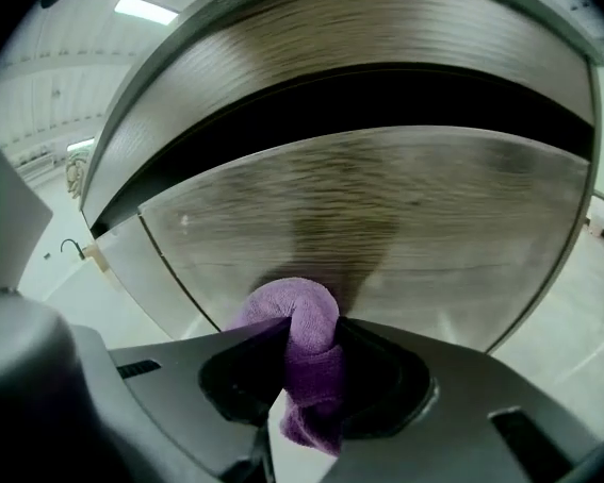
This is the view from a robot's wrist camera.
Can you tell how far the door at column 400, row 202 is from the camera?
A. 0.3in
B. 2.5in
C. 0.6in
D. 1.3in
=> B. 2.5in
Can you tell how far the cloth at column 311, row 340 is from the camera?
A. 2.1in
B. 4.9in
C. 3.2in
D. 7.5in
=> C. 3.2in
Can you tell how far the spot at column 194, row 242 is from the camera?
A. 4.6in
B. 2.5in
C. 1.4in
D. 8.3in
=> A. 4.6in
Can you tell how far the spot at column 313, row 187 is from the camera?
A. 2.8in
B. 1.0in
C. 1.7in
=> A. 2.8in
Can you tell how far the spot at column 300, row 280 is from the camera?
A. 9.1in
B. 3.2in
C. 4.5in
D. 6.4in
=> C. 4.5in
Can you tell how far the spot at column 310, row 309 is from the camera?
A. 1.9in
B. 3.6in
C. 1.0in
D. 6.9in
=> B. 3.6in
